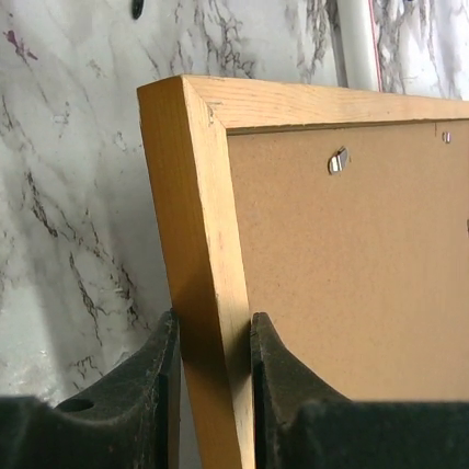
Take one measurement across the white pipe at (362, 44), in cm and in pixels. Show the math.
Real size ≈ 2.4 cm
Edge pixels: (343, 47), (374, 43)
Apparent size = sqrt((374 - 343)^2 + (47 - 43)^2) = 31 px
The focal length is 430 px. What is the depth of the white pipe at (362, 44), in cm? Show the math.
Distance from the camera = focal length * real size / apparent size = 430 * 2.4 / 31 = 33.3 cm
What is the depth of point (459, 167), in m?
0.397
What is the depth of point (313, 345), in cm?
19.7
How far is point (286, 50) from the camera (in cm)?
30.0
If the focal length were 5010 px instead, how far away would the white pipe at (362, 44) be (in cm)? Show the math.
Distance from the camera = focal length * real size / apparent size = 5010 * 2.4 / 31 = 387.9 cm
